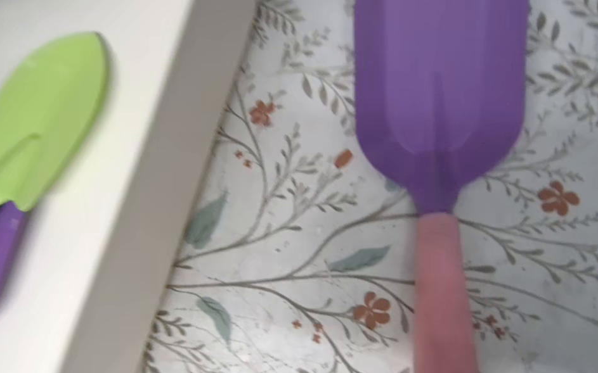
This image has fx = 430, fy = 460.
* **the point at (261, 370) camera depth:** 0.192m
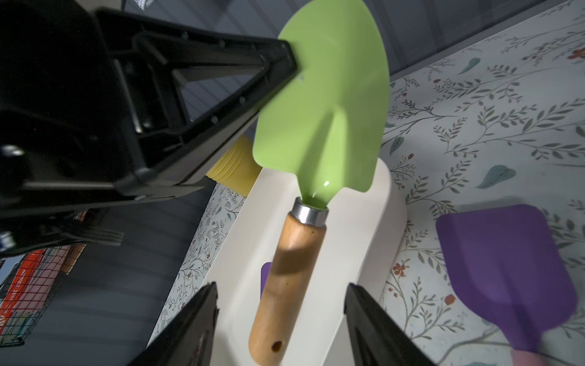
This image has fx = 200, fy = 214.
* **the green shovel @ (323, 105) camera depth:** 0.096m
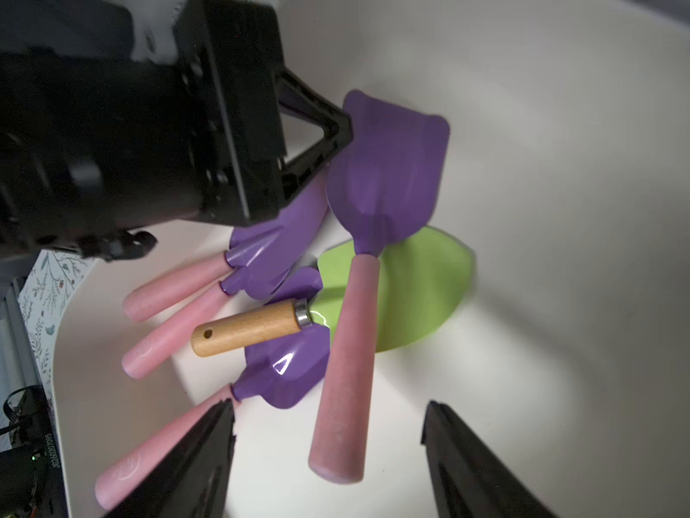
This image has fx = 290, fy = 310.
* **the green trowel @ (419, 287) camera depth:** 0.174m
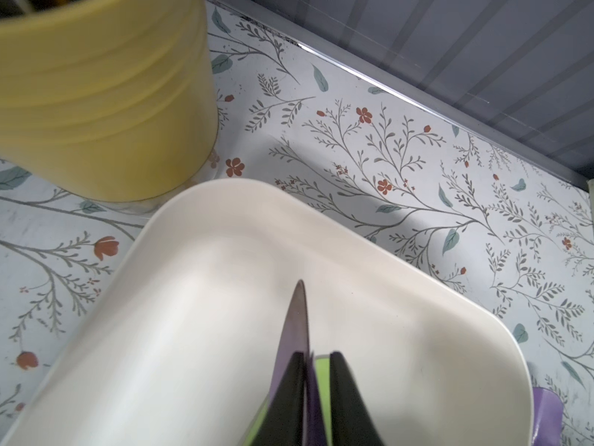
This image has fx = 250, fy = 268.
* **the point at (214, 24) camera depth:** 0.247m
